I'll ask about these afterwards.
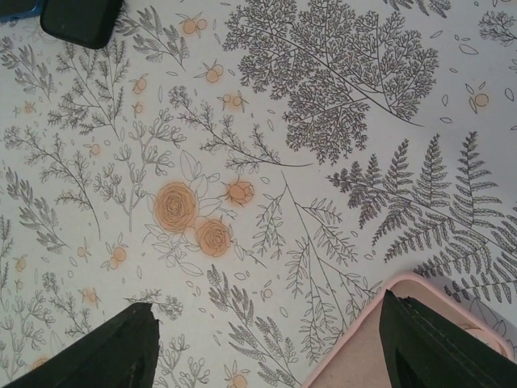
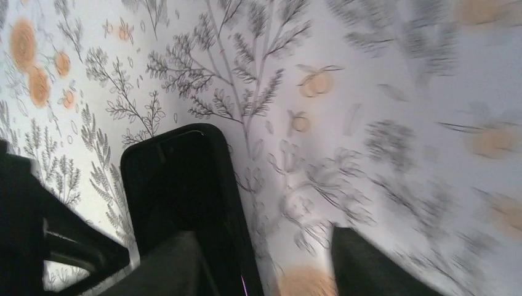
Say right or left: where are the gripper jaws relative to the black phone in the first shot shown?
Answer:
right
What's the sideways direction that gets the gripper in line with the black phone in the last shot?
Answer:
left
